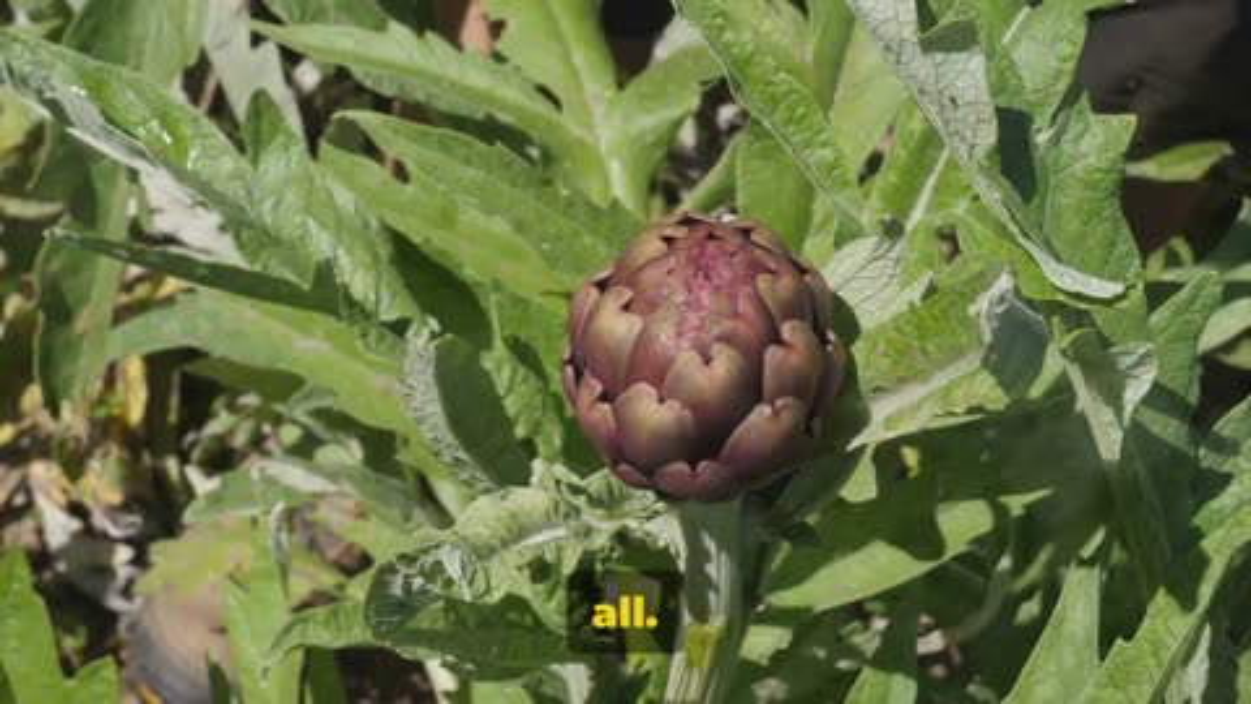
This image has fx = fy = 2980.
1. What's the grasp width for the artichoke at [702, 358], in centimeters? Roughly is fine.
My estimate is 9 cm.
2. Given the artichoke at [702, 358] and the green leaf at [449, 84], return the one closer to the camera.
the artichoke
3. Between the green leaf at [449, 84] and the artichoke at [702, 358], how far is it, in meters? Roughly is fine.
Somewhere around 0.33 m.
